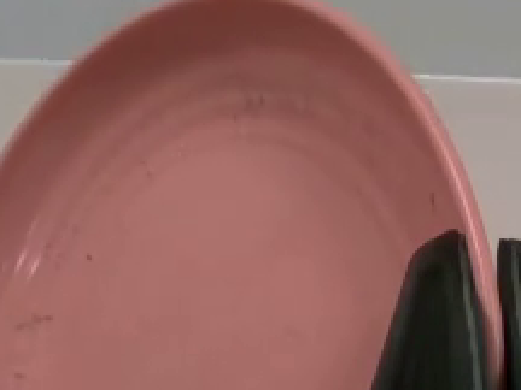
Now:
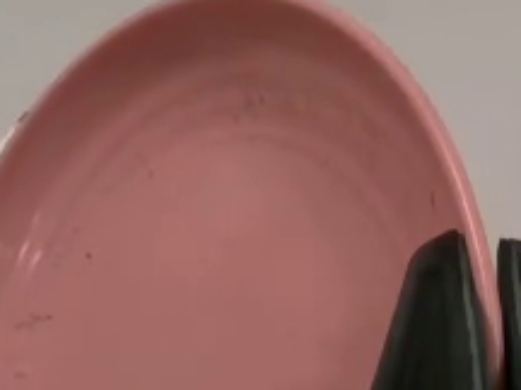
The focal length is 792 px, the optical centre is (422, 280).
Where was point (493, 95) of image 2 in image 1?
hidden
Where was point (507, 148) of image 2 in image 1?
hidden
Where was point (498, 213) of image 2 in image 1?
out of view
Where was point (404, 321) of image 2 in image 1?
on the gripper
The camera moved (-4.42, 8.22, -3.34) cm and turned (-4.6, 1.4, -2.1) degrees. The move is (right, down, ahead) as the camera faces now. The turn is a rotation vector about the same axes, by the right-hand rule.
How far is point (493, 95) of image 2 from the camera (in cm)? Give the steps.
In image 1: hidden, so can't triangulate
Estimated depth: about 60.7 cm
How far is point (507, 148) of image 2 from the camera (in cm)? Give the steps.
In image 1: hidden, so can't triangulate
Estimated depth: about 55.8 cm
